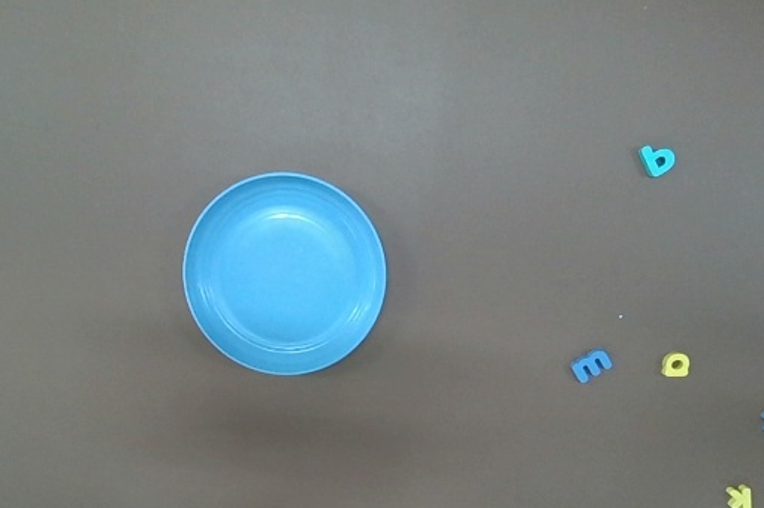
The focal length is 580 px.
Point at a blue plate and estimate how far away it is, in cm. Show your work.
Pixel: (284, 265)
Endpoints: (183, 273), (384, 273)
Size in pixels = 384 - 183 = 201 px
Real size: about 19.6 cm
Depth = focal length * real size / size in pixels = 580 * 19.6 / 201 = 56.6 cm
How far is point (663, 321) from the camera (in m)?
0.590
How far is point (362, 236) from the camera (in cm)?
55.9
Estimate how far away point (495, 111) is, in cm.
54.6
